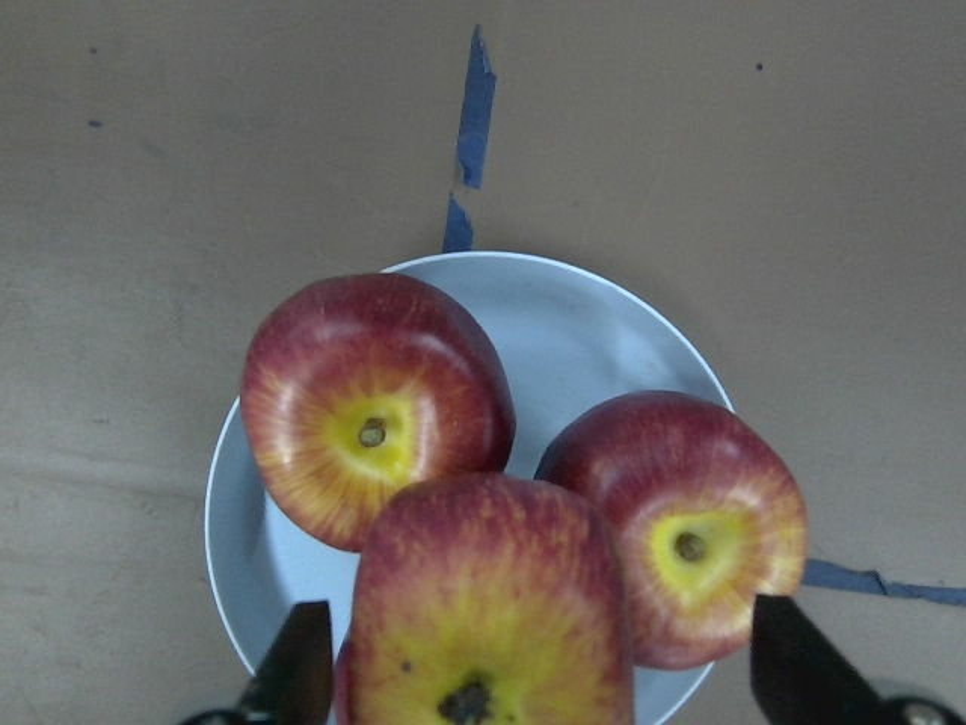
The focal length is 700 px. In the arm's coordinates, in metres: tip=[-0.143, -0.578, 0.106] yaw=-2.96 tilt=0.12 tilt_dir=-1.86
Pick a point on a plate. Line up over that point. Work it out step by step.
Plate: at (578, 343)
Going straight down, the gripper lands at: (538, 617)
Gap right in the picture ≈ 0.024 m
Gap up in the picture ≈ 0.065 m
Picture right, in the arm's axes = (cos(yaw), sin(yaw)) = (cos(-2.96), sin(-2.96)) = (-0.984, -0.181)
Picture up, in the arm's axes = (-sin(yaw), cos(yaw)) = (0.181, -0.984)
Move = gap right · picture right + gap up · picture up = 0.024 · (-0.984, -0.181) + 0.065 · (0.181, -0.984) = (-0.012, -0.068) m
Target = tip + move = (-0.143, -0.578) + (-0.012, -0.068) = (-0.155, -0.646) m
Distance to move = √((-0.012)² + (-0.068)²) = 0.069 m
Lined up before the move (within 0.02 m)? 0.069 ≥ 0.02, so no
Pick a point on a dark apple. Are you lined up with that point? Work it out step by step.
Dark apple: at (378, 391)
Going straight down, the gripper lands at: (538, 617)
Gap right in the picture ≈ -0.036 m
Gap up in the picture ≈ 0.052 m
Picture right, in the arm's axes = (cos(yaw), sin(yaw)) = (cos(-2.96), sin(-2.96)) = (-0.984, -0.181)
Picture up, in the arm's axes = (-sin(yaw), cos(yaw)) = (0.181, -0.984)
Move = gap right · picture right + gap up · picture up = -0.036 · (-0.984, -0.181) + 0.052 · (0.181, -0.984) = (0.045, -0.045) m
Target = tip + move = (-0.143, -0.578) + (0.045, -0.045) = (-0.098, -0.623) m
Distance to move = √(0.045² + (-0.045)²) = 0.064 m
Lined up (within 0.02 m)? 0.064 ≥ 0.02, so no
